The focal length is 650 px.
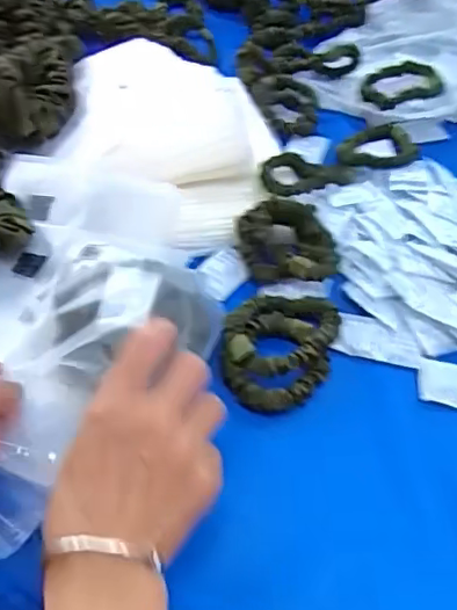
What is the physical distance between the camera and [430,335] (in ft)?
1.49

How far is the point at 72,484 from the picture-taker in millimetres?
311

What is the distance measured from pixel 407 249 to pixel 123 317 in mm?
221

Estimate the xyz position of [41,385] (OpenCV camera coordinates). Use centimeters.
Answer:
(-11.6, 5.0, 40.8)

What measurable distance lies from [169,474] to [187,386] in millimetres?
46

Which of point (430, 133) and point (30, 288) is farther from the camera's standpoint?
point (430, 133)

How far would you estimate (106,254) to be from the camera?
43.1 cm

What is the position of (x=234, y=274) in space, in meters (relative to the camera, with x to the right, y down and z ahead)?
(0.005, -0.023, 0.481)

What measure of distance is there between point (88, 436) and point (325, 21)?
61.5 cm

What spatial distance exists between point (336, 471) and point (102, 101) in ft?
1.25

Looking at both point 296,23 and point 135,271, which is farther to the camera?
point 296,23

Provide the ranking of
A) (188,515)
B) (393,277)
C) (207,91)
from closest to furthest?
(188,515) → (393,277) → (207,91)

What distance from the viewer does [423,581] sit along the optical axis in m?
0.38

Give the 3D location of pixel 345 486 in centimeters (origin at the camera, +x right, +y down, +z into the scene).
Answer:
(6.9, 10.8, 40.1)

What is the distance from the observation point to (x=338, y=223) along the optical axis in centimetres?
49.9

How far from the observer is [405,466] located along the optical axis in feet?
1.35

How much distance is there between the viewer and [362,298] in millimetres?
463

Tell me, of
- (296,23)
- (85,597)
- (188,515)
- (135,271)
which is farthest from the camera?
(296,23)

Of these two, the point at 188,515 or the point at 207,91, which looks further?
the point at 207,91

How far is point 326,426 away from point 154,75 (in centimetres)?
37.8

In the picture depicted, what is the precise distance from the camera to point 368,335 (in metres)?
0.45

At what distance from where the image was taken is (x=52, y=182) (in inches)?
19.79

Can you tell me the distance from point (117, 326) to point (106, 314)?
15 millimetres
